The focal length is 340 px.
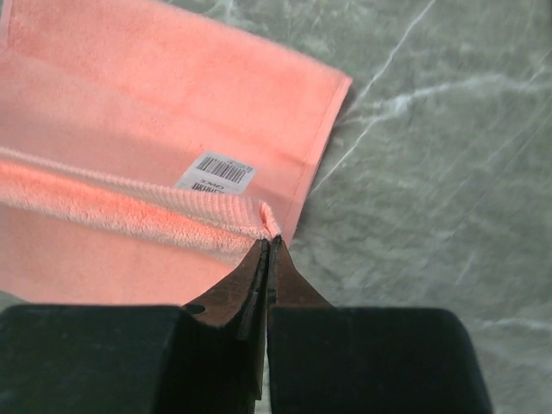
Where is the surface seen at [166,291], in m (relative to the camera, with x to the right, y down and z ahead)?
(-0.086, 0.064, 0.251)

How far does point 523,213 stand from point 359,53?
0.173 m

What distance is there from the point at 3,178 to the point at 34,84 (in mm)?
130

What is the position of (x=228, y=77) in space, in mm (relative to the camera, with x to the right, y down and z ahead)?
(-41, -98, 258)

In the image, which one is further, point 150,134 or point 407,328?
point 150,134

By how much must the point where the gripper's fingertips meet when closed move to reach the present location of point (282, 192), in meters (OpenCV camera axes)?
(0.005, -0.028, 0.103)

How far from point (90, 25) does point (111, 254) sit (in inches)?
7.03

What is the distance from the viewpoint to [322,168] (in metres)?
0.255

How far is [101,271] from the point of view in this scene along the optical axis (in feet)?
0.831

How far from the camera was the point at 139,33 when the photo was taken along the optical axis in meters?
0.261

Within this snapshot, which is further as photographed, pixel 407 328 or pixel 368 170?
pixel 368 170

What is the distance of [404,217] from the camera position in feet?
0.829

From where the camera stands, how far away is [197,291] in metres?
0.251

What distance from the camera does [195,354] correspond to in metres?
0.039

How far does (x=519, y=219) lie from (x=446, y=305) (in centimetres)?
8.5

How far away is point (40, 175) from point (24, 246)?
0.417 feet

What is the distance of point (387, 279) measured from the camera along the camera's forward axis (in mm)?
251

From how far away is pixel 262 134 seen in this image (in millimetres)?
256

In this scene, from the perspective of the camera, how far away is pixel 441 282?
250 mm

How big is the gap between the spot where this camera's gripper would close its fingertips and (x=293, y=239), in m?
0.105

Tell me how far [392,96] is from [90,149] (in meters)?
0.232

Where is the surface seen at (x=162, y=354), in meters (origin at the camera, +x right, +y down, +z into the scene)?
(-0.011, 0.014, 0.031)

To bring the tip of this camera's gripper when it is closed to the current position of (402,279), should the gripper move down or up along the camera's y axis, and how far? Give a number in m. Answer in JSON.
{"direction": "down", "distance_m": 0.037}

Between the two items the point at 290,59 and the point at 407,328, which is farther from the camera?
the point at 290,59

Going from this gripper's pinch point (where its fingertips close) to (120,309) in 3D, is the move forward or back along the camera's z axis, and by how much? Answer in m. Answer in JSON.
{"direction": "back", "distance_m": 0.115}
